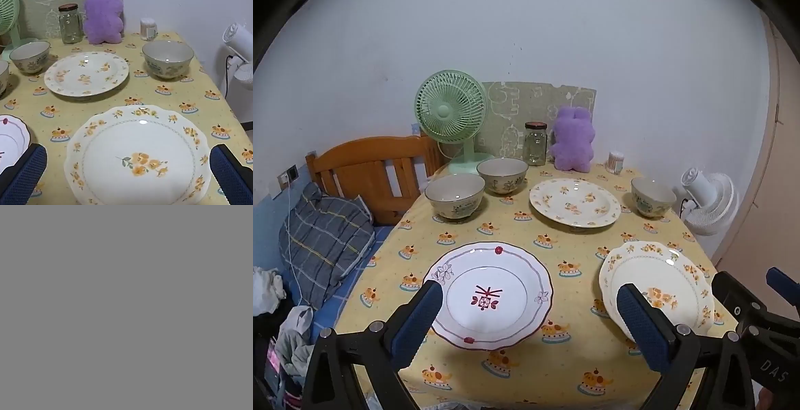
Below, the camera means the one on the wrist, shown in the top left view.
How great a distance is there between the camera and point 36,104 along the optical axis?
0.415 metres

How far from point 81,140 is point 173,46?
346mm

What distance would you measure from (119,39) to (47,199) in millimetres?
556

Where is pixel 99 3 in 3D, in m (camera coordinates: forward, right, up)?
(0.599, -0.094, 0.334)

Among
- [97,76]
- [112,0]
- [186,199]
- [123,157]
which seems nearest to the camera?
[186,199]

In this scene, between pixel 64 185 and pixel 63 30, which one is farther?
pixel 63 30

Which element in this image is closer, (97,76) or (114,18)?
(97,76)

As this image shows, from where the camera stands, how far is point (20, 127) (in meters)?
0.317

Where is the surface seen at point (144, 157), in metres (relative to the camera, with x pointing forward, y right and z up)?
(0.300, 0.028, -0.086)

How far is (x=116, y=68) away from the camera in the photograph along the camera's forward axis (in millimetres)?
481

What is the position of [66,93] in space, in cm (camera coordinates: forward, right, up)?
(38.9, -12.4, 1.7)

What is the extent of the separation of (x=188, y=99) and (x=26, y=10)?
0.700 meters

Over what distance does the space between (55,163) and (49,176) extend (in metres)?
0.028

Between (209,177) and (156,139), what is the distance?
11.5 centimetres

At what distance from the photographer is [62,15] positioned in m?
0.609

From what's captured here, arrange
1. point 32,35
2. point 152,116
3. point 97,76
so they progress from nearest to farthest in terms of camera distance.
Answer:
point 152,116, point 97,76, point 32,35

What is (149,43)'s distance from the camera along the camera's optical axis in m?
0.485

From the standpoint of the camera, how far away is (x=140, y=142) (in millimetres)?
322

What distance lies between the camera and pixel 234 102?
1061 mm

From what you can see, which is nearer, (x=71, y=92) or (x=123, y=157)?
(x=123, y=157)

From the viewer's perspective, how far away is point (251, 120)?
117.6 centimetres

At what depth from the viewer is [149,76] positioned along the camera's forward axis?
0.493 metres

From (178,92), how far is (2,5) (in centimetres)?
55.6
